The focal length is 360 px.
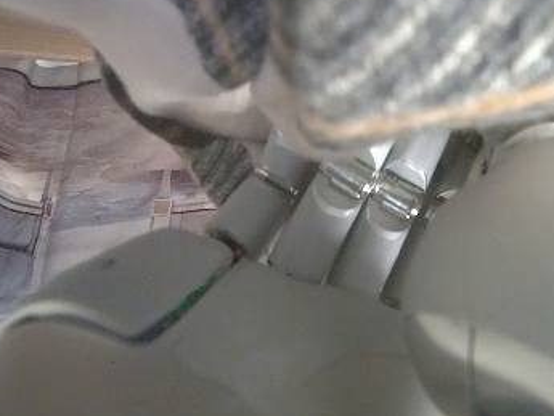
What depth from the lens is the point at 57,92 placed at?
2.336 ft

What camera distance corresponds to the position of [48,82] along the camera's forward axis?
2.345 ft

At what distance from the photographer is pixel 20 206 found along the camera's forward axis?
2.155 feet

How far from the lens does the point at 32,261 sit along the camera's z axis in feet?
2.063

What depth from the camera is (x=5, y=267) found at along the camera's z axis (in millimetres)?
626

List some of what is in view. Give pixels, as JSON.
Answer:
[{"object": "scarf", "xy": [490, 10]}]

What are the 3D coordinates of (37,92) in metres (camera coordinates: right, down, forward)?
(-0.380, -0.180, 0.711)

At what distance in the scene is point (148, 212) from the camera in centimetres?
60.0

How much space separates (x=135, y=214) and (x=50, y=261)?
0.129 m

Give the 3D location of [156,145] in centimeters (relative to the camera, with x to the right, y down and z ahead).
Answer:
(-18.1, -9.4, 63.6)

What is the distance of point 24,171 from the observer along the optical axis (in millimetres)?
674

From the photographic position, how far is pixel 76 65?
0.707 meters
